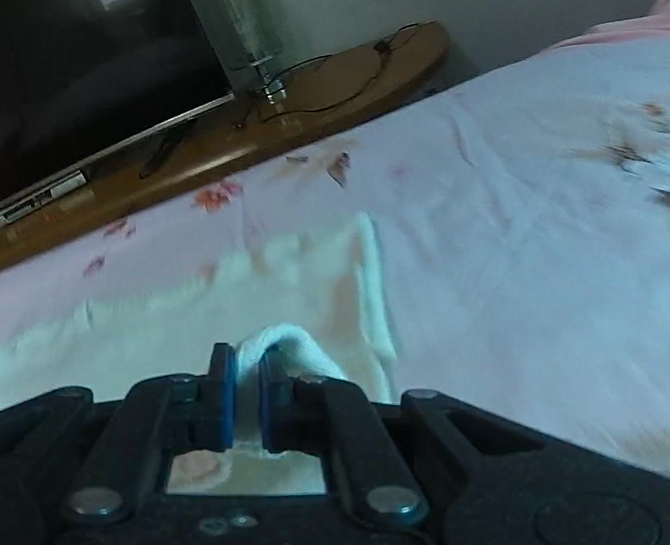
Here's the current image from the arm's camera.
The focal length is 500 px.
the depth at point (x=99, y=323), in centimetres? approx. 43.2 centimetres
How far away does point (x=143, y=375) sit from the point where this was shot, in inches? approx. 14.1 inches
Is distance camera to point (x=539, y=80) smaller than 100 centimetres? yes
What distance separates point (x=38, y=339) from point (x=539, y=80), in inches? approx. 24.6 inches
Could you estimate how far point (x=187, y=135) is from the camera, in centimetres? approx. 102.6 centimetres
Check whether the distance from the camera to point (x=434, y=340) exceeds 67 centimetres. no
